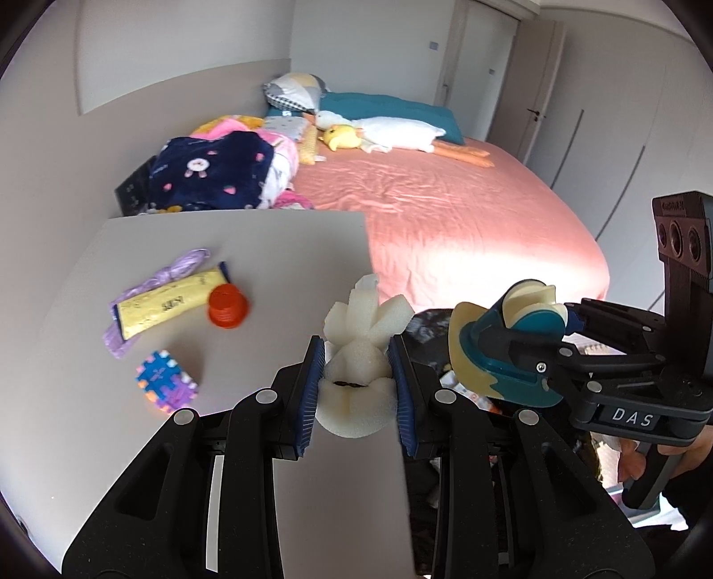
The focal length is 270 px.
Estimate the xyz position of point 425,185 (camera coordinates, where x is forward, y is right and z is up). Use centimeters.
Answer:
(115.6, 30.3, 43.7)

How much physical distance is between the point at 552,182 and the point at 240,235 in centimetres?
273.4

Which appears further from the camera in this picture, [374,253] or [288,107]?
[288,107]

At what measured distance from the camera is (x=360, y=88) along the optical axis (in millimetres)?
2296

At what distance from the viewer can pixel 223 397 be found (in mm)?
207

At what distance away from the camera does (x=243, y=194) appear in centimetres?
49.7

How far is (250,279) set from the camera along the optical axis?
0.30m

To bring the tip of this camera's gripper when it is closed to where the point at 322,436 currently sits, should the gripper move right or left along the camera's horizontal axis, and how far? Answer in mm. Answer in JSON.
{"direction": "left", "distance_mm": 29}

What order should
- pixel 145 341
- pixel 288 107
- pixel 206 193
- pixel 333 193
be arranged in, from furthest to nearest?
1. pixel 288 107
2. pixel 333 193
3. pixel 206 193
4. pixel 145 341

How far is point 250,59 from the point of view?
0.97 meters

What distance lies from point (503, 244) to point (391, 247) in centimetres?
45.5

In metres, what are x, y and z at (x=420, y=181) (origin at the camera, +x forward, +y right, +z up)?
(1.178, 0.285, 0.464)

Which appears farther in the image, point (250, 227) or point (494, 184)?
point (494, 184)

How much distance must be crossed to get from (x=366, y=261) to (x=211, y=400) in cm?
24.2

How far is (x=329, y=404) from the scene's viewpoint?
9.7 centimetres

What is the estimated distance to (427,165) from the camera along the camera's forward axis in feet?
4.35

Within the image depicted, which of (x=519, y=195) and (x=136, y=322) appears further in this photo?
(x=519, y=195)

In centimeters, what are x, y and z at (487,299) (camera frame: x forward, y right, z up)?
(102.2, 52.4, -6.5)

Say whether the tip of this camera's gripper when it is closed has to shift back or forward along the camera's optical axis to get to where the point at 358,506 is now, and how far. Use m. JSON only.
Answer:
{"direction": "forward", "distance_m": 0.031}

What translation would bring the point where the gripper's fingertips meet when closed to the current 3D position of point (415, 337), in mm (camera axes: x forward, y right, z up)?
(278, 88, -47)

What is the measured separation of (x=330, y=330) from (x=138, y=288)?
10.79 inches

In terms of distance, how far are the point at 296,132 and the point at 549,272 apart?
1.36m

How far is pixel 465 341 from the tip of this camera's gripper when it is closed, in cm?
6.7

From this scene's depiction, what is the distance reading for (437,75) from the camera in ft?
7.31

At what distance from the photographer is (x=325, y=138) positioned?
1322mm

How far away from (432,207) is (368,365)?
1035 millimetres

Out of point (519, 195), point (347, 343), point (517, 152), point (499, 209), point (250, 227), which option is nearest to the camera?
point (347, 343)
